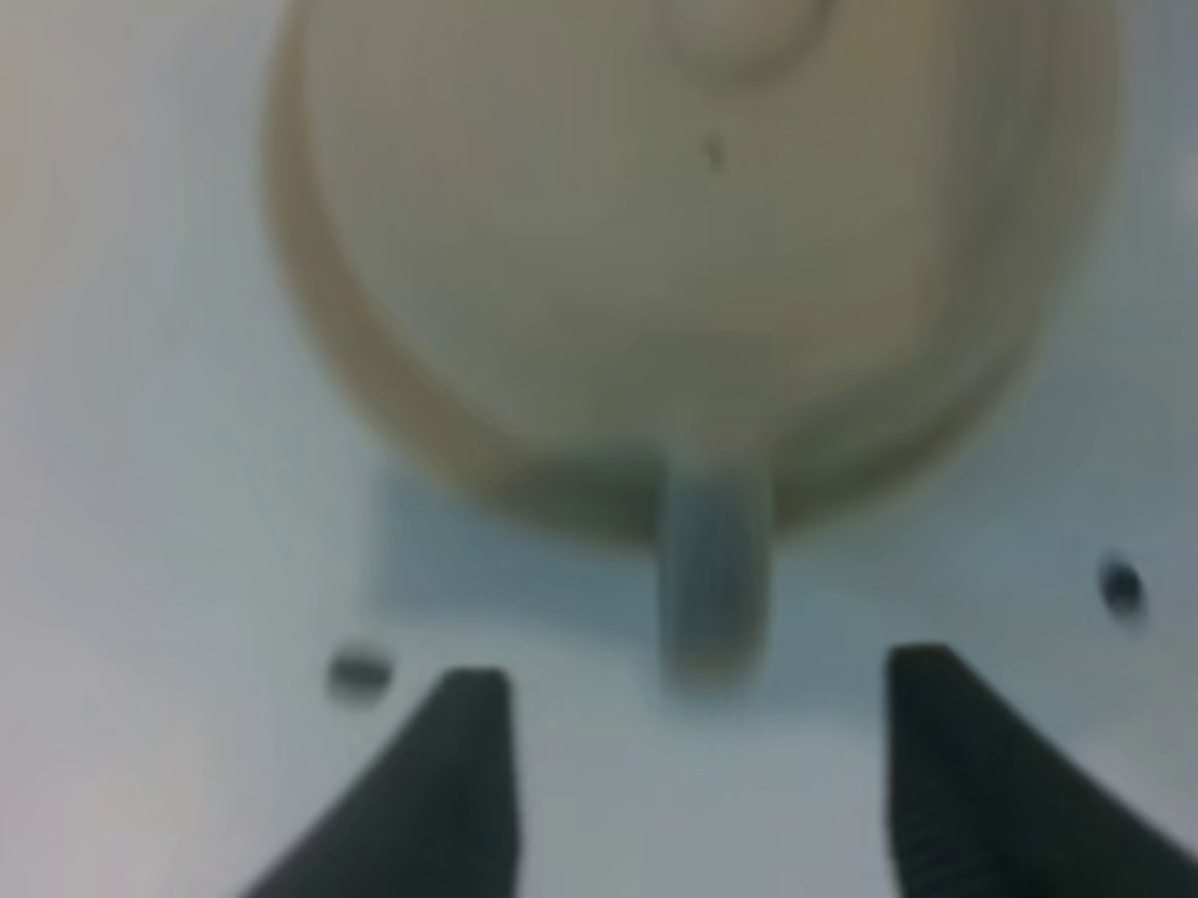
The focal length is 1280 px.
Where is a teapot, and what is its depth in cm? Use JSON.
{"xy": [698, 199], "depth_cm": 19.7}
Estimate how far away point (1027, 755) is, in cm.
9.4
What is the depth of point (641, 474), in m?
0.197
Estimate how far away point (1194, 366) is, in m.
0.201
